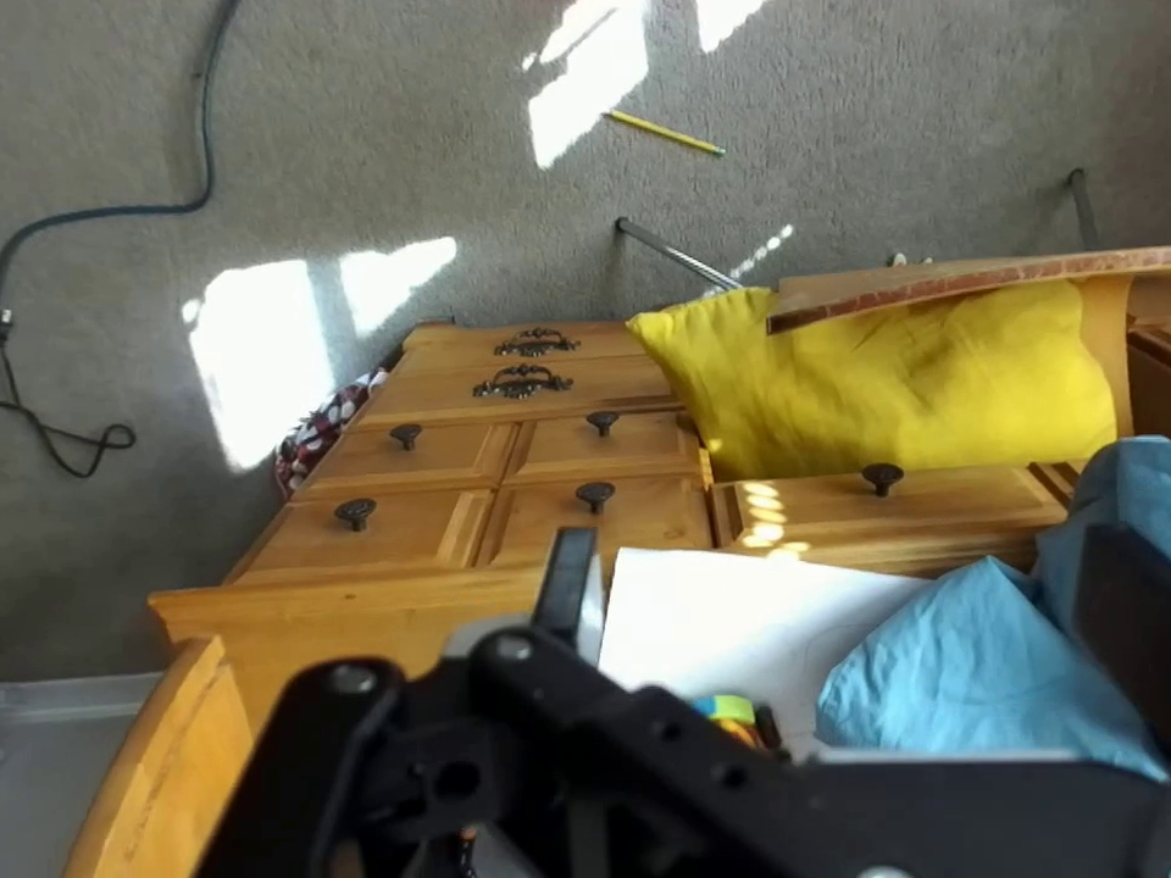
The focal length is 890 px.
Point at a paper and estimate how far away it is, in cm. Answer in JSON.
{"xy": [727, 623], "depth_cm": 59.8}
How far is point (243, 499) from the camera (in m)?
1.402
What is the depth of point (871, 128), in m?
1.240
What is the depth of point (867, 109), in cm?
123.0
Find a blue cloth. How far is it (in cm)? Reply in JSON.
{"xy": [971, 678], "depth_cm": 52.1}
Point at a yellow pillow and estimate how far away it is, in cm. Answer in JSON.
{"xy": [922, 385], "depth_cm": 78.6}
